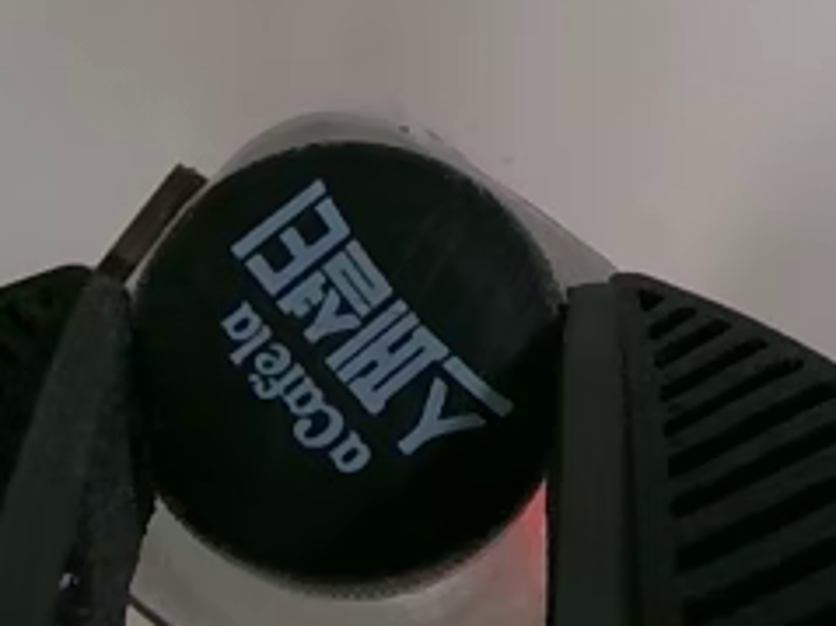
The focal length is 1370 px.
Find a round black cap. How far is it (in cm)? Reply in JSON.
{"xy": [348, 316], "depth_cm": 12.1}
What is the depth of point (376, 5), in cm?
33.4
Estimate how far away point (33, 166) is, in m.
0.319
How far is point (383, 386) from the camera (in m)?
0.120
